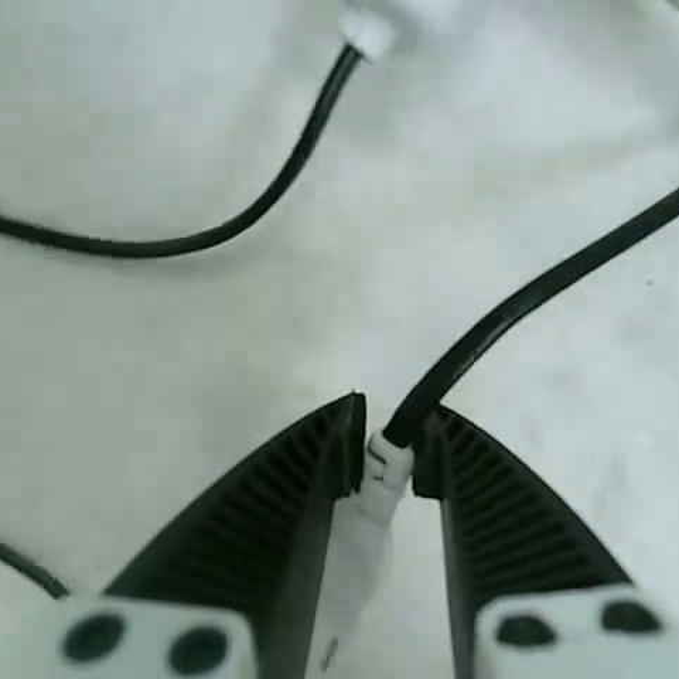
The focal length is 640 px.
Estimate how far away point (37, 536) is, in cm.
18.6
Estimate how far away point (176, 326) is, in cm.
16.0
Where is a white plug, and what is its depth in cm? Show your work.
Position in the image: (379, 27)
Edge pixels: (341, 30), (453, 30)
Size in pixels = 453 - 341 = 112 px
Real size: about 2.3 cm
Distance = focal length * real size / size in pixels = 640 * 2.3 / 112 = 13.1 cm
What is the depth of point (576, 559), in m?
0.088
